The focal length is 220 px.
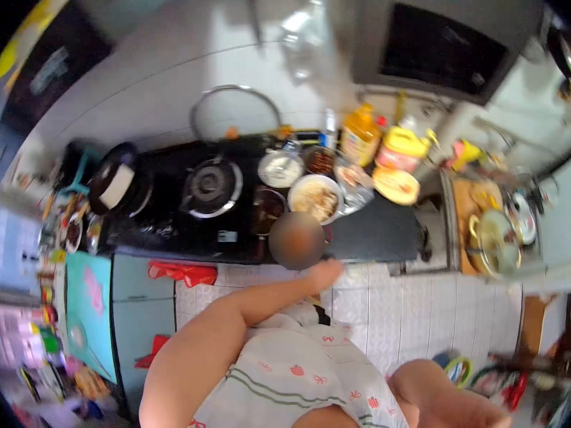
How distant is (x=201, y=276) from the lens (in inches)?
47.82

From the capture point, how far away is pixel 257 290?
437 mm

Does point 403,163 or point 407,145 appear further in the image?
point 403,163

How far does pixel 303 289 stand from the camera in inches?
19.66

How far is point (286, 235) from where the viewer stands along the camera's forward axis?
0.682 metres

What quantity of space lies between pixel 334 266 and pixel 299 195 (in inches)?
10.49

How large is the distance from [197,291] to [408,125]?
161.7 cm

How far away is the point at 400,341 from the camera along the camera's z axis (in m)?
1.205

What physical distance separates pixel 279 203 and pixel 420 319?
1342mm

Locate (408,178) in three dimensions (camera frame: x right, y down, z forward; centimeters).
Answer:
(43.2, -12.9, 68.1)

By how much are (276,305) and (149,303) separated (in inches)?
46.31

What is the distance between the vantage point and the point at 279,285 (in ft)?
1.549

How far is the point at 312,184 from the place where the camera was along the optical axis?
2.434 ft

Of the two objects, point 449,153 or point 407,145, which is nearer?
point 407,145

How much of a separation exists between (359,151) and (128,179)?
30.97 inches

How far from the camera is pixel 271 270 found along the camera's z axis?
4.814 ft

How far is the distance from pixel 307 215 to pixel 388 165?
0.333 m

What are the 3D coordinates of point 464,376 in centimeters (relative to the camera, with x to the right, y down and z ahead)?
(121.2, 109.4, 78.2)

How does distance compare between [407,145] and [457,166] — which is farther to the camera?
[457,166]

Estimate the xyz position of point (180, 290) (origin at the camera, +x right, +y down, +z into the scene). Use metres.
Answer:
(-0.796, 0.568, 1.453)

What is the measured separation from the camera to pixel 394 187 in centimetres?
69.8
